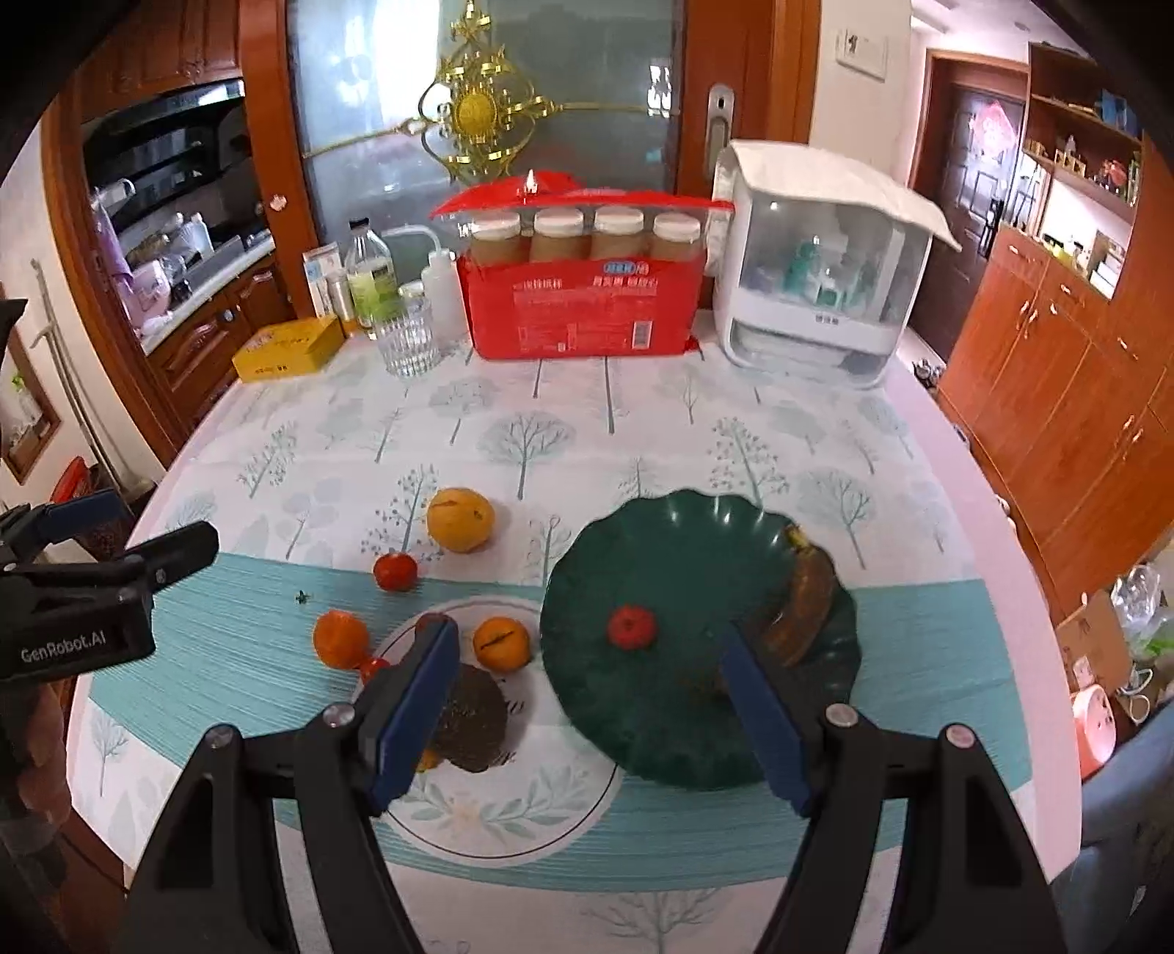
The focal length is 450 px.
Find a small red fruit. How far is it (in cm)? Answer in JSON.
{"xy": [632, 626], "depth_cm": 29.5}
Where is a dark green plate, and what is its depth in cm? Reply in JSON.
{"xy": [683, 558], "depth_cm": 35.7}
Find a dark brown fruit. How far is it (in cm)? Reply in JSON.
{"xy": [474, 716], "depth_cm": 23.9}
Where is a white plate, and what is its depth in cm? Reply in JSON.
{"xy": [514, 830], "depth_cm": 23.2}
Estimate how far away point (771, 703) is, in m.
0.081
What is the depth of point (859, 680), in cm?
29.0
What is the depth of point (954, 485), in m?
0.424
